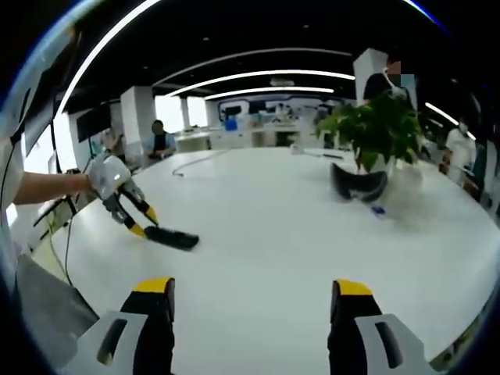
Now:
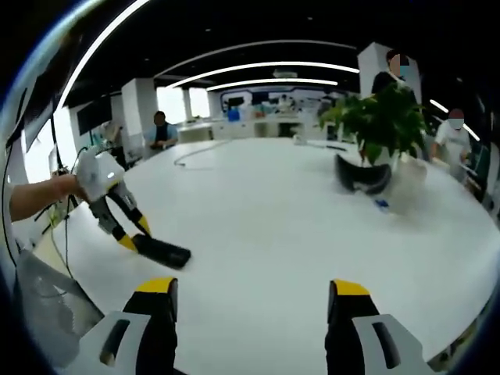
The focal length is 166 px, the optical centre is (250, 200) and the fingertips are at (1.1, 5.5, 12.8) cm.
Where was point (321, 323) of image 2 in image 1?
[323, 322]
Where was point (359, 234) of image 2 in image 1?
[356, 241]
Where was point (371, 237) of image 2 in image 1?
[367, 244]
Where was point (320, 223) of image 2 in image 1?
[316, 231]
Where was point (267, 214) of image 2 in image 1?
[264, 222]
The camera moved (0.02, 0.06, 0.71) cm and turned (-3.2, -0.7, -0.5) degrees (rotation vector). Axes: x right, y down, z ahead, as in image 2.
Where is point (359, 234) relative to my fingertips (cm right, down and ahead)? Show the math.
In image 1: (356, 241)
Lens distortion: too large to triangulate
Depth by eye ≈ 26.0 cm
Right of the camera ≈ 20.6 cm
Down from the camera ≈ 6.4 cm
Offset = (right, down, depth) - fingertips = (20.6, 6.4, 26.0) - (1.1, 5.5, 12.8) = (19.5, 0.9, 13.2) cm
Between the fingers? no
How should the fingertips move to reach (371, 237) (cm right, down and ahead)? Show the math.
In image 1: (367, 244)
Lens distortion: too large to triangulate
Depth by eye ≈ 24.7 cm
Right of the camera ≈ 22.9 cm
Down from the camera ≈ 7.0 cm
Offset = (right, down, depth) - fingertips = (22.9, 7.0, 24.7) - (1.1, 5.5, 12.8) = (21.8, 1.5, 11.9) cm
Between the fingers? no
